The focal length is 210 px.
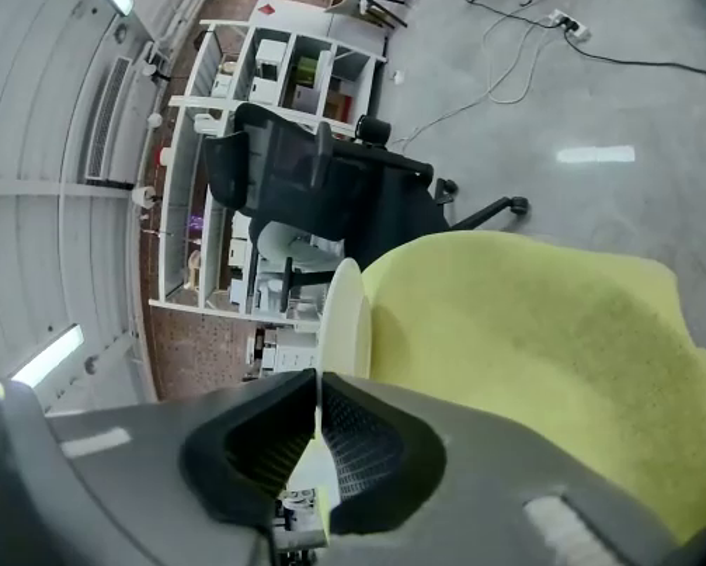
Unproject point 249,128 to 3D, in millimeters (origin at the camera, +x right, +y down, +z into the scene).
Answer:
(-337, -523, 559)

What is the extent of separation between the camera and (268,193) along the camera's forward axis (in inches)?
30.24

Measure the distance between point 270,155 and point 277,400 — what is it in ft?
2.632

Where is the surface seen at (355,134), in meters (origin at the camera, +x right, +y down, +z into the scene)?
(0.058, -1.300, 1.632)

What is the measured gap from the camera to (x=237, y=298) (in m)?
2.039

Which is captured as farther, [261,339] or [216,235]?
[261,339]

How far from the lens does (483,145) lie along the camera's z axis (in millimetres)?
766

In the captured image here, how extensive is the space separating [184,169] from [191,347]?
2282 mm

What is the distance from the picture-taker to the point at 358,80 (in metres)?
1.845

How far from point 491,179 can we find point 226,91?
6.879ft

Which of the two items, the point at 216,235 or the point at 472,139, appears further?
the point at 216,235

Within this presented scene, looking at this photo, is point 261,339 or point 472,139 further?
point 261,339

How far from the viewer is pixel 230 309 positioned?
6.294ft

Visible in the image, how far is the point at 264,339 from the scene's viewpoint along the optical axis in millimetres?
2383

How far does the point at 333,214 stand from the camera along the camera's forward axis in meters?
0.854

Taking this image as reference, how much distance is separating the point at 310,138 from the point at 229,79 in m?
1.696

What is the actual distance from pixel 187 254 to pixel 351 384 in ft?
9.048

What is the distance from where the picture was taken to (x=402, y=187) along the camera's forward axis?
0.568 meters

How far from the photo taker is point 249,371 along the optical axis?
272.9 cm

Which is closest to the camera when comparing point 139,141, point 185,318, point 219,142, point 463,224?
point 219,142

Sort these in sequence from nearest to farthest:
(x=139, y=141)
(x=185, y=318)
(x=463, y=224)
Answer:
(x=463, y=224), (x=139, y=141), (x=185, y=318)

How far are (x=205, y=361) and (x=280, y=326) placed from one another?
1.248 m

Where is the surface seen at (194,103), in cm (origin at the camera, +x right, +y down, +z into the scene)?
(-131.3, -155.3, 115.4)
